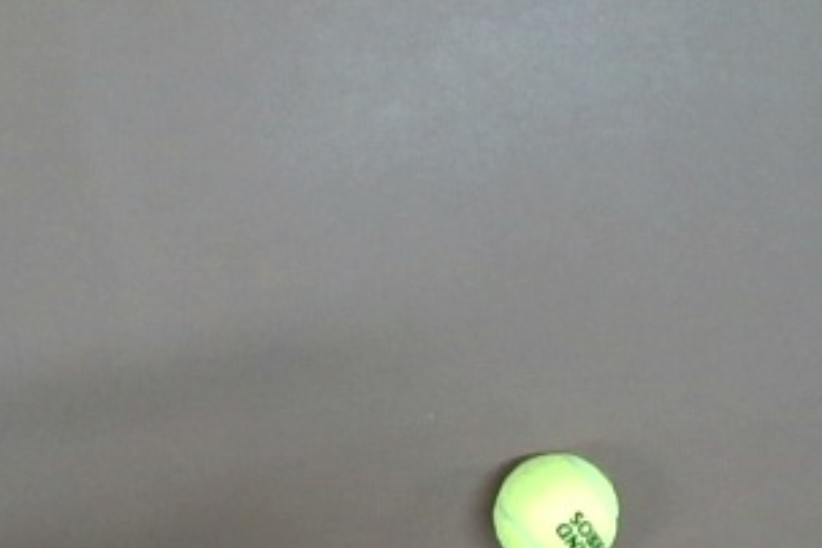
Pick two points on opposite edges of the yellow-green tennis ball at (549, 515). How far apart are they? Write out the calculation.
Real size ≈ 6.6 cm
Opposite edges: (495, 515), (617, 515)
Size in pixels = 617 - 495 = 122 px
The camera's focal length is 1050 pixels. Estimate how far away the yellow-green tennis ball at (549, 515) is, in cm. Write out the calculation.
Depth = focal length × real size / size in pixels = 1050 × 6.6 / 122 = 56.8 cm
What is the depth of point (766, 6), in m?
0.565
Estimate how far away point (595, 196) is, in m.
0.586
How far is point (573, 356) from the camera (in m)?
0.604
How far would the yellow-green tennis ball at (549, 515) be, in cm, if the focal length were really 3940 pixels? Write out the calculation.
Depth = focal length × real size / size in pixels = 3940 × 6.6 / 122 = 213.1 cm
